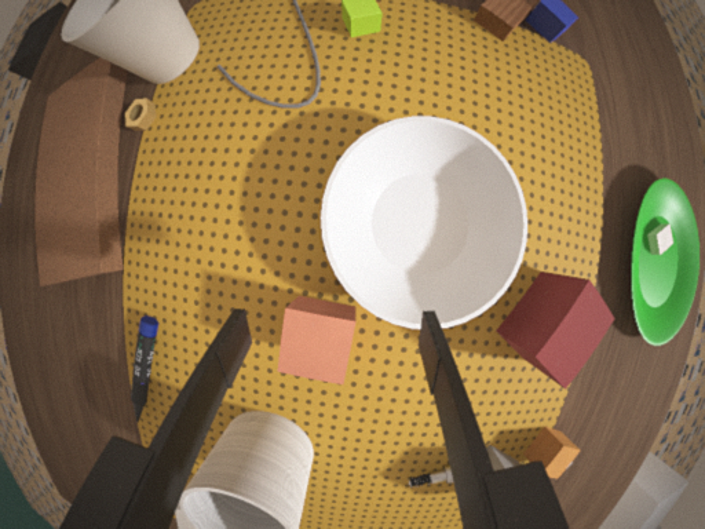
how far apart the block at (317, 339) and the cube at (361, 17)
That's roughly 225mm.
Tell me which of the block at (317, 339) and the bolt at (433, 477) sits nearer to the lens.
The nearer one is the block.
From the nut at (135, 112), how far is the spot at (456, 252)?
291mm
